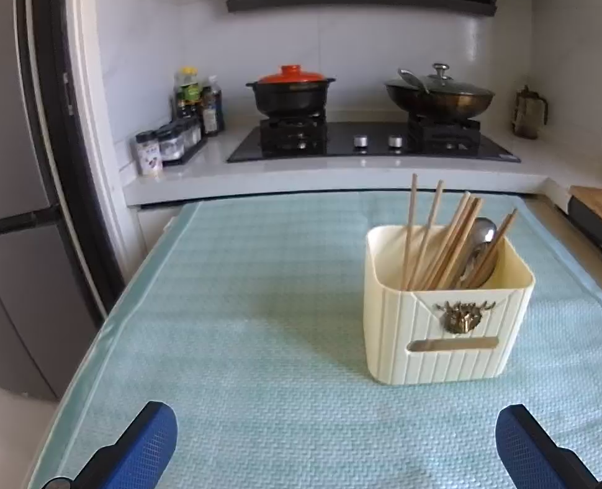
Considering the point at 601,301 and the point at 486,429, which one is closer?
the point at 486,429

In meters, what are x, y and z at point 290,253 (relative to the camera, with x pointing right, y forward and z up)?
(-0.017, 0.634, -0.015)

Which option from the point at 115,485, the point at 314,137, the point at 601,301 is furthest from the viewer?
the point at 314,137

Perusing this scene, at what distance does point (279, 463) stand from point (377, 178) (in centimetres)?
64.7

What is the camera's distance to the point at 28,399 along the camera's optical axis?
4.084 ft

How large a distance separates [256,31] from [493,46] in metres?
0.832

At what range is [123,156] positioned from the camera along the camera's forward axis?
2.819ft

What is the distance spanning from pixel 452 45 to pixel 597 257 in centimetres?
93.8

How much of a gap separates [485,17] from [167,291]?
4.394 ft

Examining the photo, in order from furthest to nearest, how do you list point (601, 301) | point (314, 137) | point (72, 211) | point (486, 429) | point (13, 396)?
1. point (13, 396)
2. point (314, 137)
3. point (72, 211)
4. point (601, 301)
5. point (486, 429)

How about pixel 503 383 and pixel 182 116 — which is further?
pixel 182 116

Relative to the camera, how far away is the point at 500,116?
1248 millimetres

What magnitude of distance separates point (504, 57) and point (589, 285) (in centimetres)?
103.4

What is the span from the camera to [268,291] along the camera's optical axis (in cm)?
54.3

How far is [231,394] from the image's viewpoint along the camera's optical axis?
38.4 centimetres

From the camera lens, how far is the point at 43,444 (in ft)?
1.047

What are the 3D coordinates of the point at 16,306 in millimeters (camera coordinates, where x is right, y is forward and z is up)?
(-942, 996, -161)

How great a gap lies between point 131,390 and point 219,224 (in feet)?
1.354

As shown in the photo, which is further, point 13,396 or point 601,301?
point 13,396

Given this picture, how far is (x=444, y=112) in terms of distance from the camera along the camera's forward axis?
928 millimetres

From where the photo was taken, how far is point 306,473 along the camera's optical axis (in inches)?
11.62

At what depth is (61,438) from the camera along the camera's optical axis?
0.328m

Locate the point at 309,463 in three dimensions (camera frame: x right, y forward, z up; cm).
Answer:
(0.5, 30.5, -19.6)
